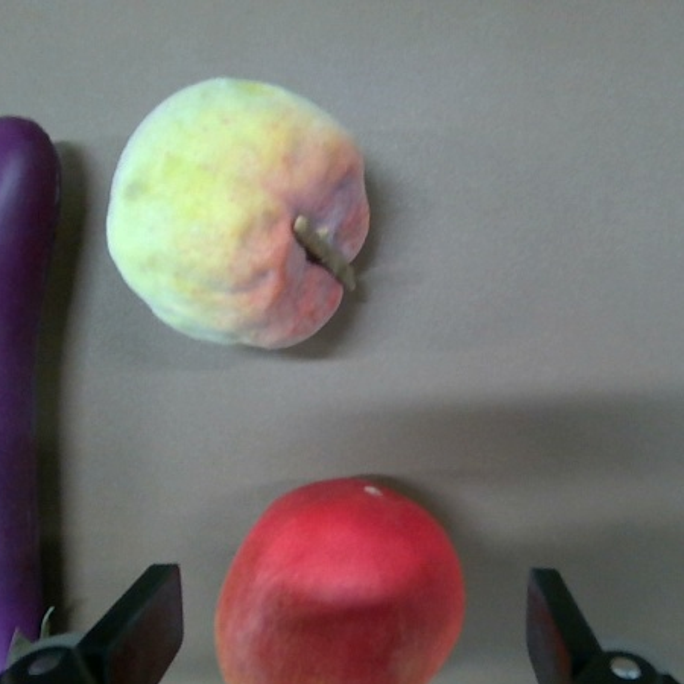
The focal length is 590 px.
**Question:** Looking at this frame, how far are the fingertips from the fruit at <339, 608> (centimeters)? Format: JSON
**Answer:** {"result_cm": 0.9}

